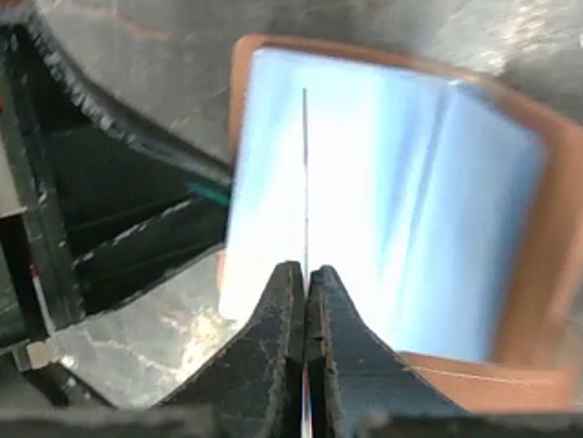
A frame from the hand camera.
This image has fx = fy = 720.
(1) Find the distance between pixel x=297, y=364 and the camera. No need to be exact. Spell it out.
Solution: Ten centimetres.
(2) How far away from the viewer does pixel x=480, y=22 sit? No need to be exact. Spell it out.
Solution: Twenty-one centimetres.
(3) Between pixel x=190, y=398 and pixel x=75, y=83, which is nearer the lens?
Solution: Pixel x=190, y=398.
(4) Give the depth of pixel x=254, y=145 relative to the camera. No need to be exact. Spell it out.
Solution: Twenty-four centimetres.
(5) Compare pixel x=92, y=378 with pixel x=314, y=364: which one is closer to the camera?
Solution: Pixel x=314, y=364.
